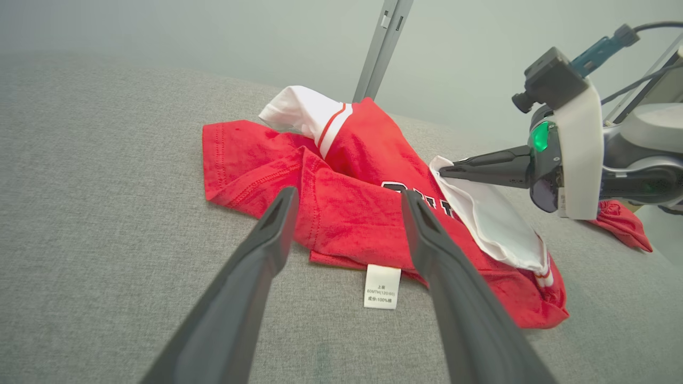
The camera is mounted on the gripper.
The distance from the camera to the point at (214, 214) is 8 inches.
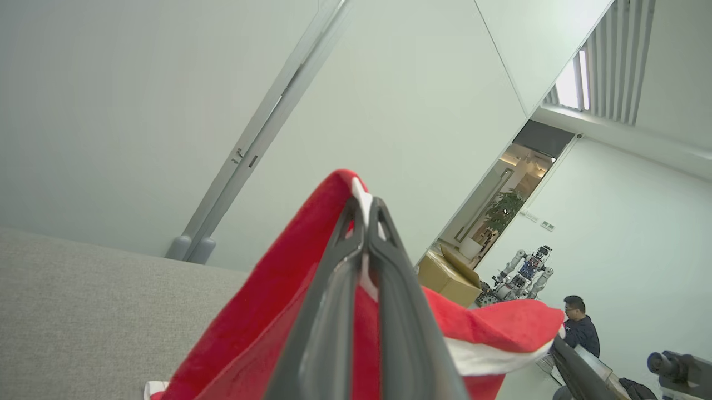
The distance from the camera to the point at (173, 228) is 24 inches.
